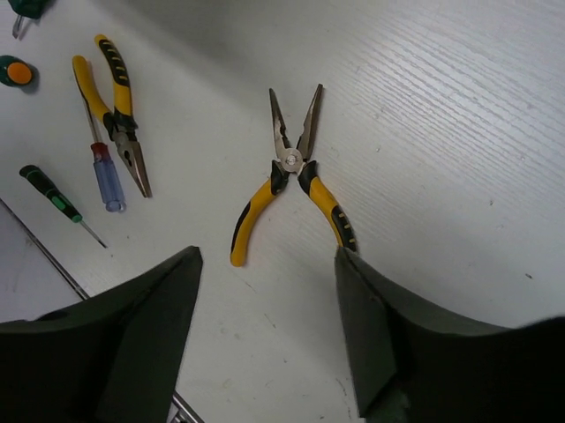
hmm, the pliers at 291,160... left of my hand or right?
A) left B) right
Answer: B
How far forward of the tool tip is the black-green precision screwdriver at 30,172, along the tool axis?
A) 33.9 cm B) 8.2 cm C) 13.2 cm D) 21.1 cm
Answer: D
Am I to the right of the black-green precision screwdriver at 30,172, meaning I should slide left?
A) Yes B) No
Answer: A
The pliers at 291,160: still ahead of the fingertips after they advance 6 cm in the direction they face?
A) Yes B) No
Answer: A
